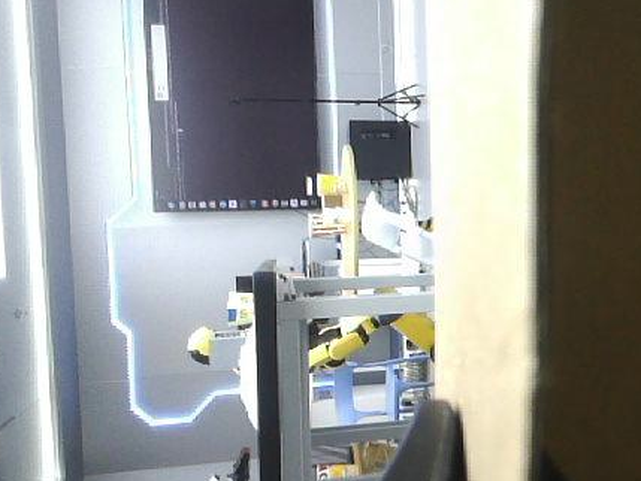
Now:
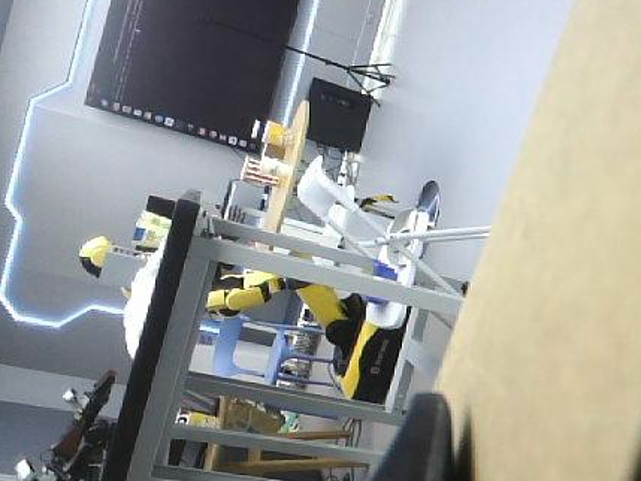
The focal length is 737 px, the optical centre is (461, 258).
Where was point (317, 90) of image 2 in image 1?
[356, 131]
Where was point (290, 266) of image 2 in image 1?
[378, 304]
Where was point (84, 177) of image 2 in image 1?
[173, 277]
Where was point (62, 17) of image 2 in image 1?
[111, 139]
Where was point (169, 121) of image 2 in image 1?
[233, 203]
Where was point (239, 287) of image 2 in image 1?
[338, 337]
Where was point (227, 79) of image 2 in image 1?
[272, 148]
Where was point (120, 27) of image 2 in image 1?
[164, 132]
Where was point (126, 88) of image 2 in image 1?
[186, 186]
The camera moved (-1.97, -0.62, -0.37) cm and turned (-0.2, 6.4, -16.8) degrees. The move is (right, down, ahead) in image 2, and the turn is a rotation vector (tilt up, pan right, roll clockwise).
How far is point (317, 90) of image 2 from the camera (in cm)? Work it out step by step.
Match in image 1: (356, 131)
Lens distortion: small
Corrected for the turn = (356, 131) rotated by (0.2, -6.4, 16.8) degrees = (314, 88)
Parallax in x = 314 - 317 = -3 px, too small to triangulate
Depth by eye ≈ 438.5 cm
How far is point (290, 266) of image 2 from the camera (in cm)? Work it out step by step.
Match in image 1: (378, 304)
Lens distortion: small
Corrected for the turn = (378, 304) rotated by (0.2, -6.4, 16.8) degrees = (285, 264)
Parallax in x = 285 - 290 = -5 px, too small to triangulate
Depth by eye ≈ 146.3 cm
